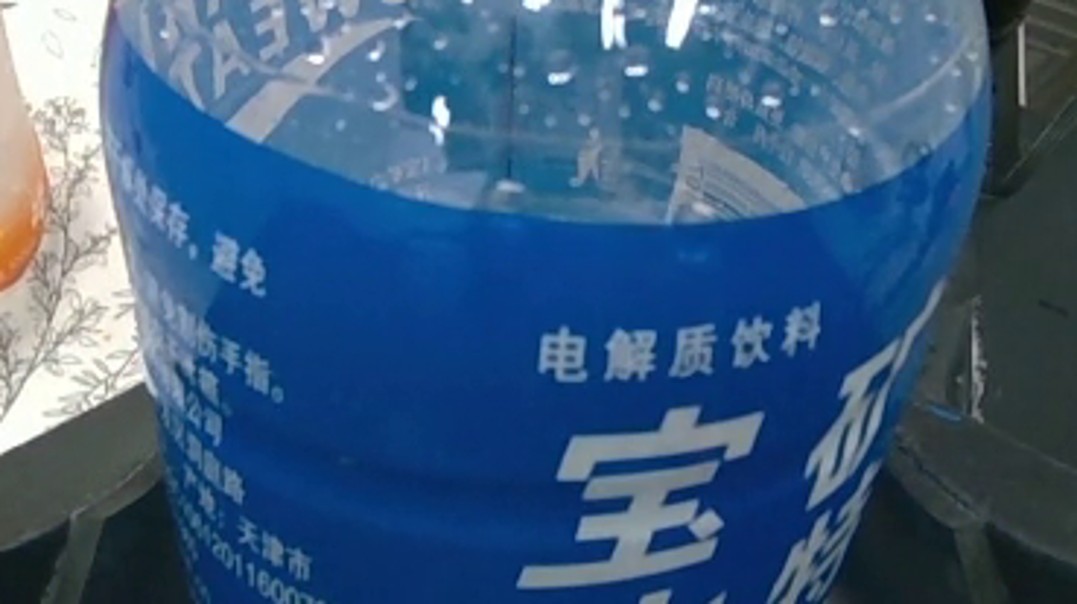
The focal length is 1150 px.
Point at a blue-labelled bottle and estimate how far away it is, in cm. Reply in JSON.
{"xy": [547, 77], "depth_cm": 6.1}
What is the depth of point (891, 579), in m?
0.092
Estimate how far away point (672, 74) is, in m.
0.062
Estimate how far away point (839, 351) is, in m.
0.066
